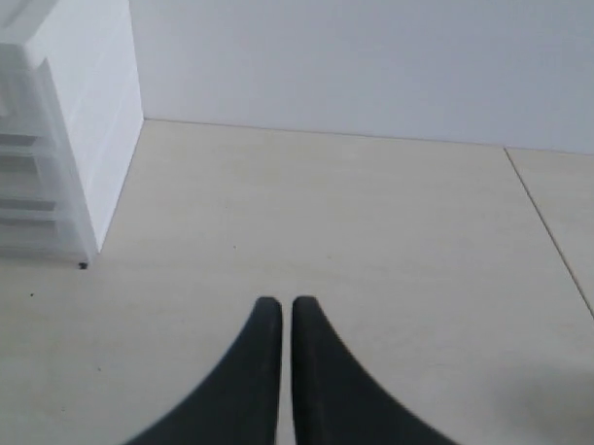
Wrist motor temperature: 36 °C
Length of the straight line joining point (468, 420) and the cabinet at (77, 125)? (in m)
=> Point (468, 420) and the cabinet at (77, 125) sit about 0.407 m from each other.
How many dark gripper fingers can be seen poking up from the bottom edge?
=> There are two dark gripper fingers.
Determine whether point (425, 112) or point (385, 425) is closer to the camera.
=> Between point (425, 112) and point (385, 425), the lens is nearest to point (385, 425).
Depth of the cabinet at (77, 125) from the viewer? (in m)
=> The picture puts the cabinet at (77, 125) at a depth of 0.394 m.
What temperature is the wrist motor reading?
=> 36 °C
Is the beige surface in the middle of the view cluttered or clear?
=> Clear
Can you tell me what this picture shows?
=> A mostly bare, pale beige surface with a light wall behind it, part of a white piece of furniture at the upper left, and the dark gripper fingers at the bottom.
